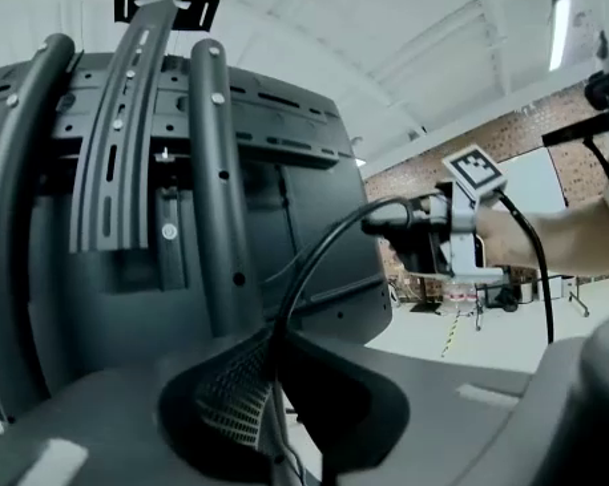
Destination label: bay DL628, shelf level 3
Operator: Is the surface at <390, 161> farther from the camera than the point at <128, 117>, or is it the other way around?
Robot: the surface at <390, 161>
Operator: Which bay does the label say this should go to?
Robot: Bay DL628
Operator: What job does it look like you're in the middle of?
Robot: Handling a cable behind a large panel
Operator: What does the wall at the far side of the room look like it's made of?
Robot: It looks like it's made of brick.
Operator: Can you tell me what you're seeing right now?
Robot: I see a large dark panel with metal rails and slotted brackets on its back, a black cable running past my gripper's jaws, and a person's arm with a device bearing a black-and-white square marker, in a bright room with a brick wall.
